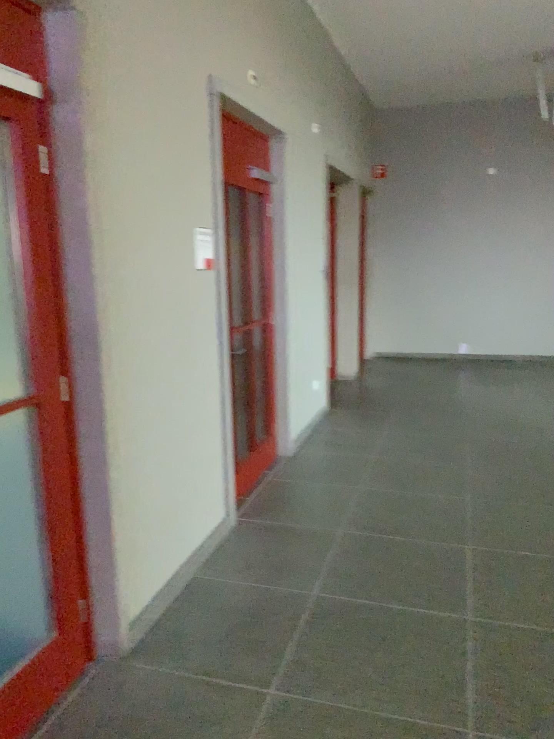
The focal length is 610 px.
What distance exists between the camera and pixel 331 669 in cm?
234

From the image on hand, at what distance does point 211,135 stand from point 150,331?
3.82 ft

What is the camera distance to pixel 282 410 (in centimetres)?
473

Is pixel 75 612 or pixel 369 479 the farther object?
pixel 369 479

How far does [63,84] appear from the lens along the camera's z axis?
79.2 inches

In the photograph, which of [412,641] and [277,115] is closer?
[412,641]

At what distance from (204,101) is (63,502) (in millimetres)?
2050

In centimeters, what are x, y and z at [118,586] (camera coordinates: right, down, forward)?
(-62, 89, 242)

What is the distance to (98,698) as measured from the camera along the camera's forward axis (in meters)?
2.19

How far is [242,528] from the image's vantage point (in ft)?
11.6

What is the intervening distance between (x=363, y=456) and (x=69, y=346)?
3.06 metres

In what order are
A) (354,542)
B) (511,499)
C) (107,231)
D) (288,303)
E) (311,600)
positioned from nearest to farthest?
1. (107,231)
2. (311,600)
3. (354,542)
4. (511,499)
5. (288,303)

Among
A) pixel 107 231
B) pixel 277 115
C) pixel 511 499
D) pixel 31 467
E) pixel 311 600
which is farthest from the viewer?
pixel 277 115

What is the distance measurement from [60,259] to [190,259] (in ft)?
3.16

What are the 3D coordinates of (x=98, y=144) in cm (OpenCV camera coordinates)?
(-63, -77, 217)

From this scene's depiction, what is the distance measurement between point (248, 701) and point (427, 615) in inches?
35.7

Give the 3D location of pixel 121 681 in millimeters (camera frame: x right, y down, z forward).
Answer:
(-574, 1188, 2275)

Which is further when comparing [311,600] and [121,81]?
[311,600]

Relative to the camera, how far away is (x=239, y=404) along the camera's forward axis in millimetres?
3924

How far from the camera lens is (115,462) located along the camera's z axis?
7.84 feet

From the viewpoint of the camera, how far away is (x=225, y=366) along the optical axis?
342cm

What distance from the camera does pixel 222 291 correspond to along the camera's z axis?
3.32 meters

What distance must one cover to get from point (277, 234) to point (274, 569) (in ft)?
7.78
